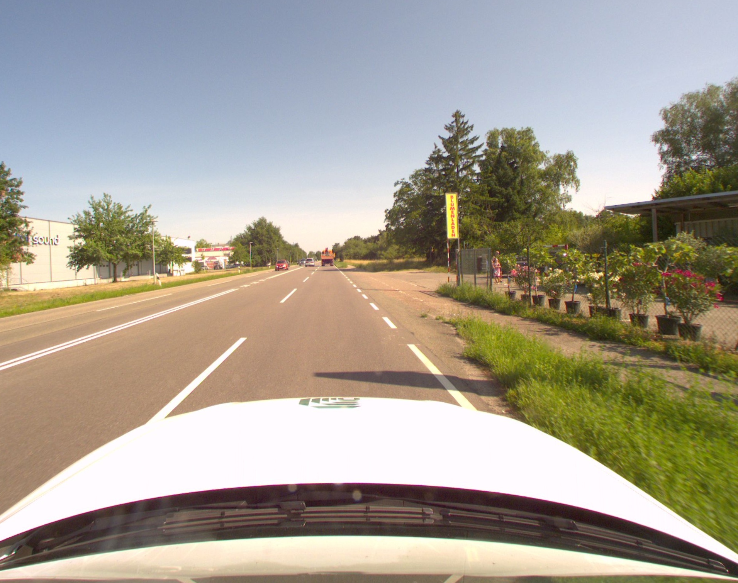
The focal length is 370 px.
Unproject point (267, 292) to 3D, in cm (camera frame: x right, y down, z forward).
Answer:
(-469, 5, 1680)

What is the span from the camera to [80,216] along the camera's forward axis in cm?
3028

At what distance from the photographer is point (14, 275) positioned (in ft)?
58.6

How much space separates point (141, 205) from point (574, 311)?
37072 millimetres

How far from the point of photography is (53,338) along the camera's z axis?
23.6ft

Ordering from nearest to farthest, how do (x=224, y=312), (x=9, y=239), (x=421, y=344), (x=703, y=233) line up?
1. (x=421, y=344)
2. (x=224, y=312)
3. (x=703, y=233)
4. (x=9, y=239)

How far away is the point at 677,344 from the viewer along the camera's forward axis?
248 inches

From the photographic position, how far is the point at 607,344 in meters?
7.14

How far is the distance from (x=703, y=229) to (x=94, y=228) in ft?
137

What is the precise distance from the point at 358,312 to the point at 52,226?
57.0 meters

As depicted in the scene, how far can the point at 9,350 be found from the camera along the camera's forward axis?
627 centimetres

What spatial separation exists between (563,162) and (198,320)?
52.0m

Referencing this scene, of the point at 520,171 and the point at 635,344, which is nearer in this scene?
the point at 635,344

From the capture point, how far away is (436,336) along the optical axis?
24.7 feet

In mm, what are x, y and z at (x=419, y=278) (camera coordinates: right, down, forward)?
(3397, -927, 27093)

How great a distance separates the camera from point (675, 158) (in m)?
38.4

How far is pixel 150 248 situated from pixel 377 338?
29090mm

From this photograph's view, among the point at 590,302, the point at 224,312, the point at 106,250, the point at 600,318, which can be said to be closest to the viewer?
the point at 600,318

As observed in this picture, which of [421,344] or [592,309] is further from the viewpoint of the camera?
[592,309]

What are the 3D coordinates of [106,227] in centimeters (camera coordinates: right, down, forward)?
(-2454, -580, 3194)

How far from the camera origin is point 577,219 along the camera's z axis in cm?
4929

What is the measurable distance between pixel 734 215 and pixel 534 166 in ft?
118

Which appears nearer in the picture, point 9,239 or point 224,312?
point 224,312
